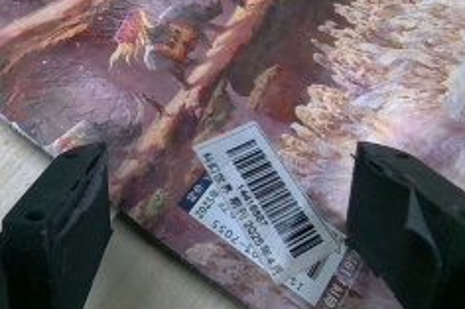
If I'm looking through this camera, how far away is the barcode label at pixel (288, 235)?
109 mm
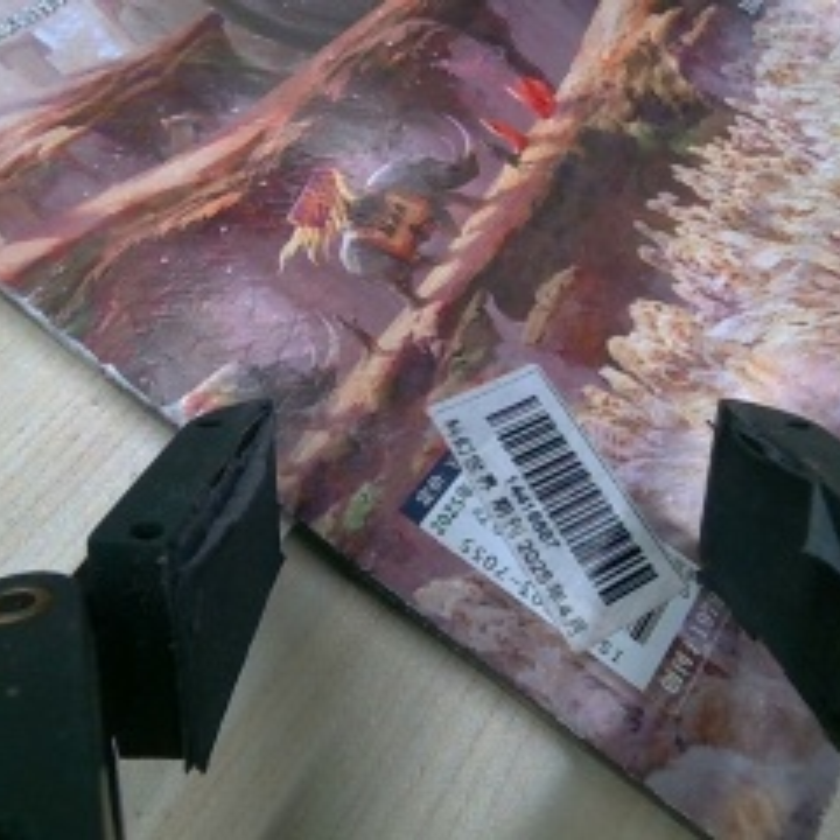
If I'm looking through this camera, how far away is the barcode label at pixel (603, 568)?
110 mm
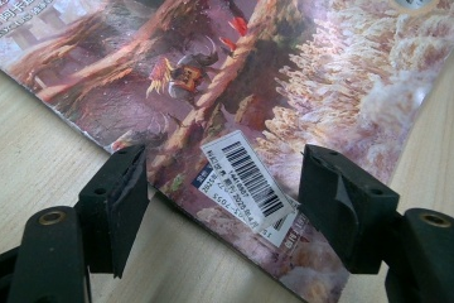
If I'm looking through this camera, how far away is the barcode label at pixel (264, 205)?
110 mm
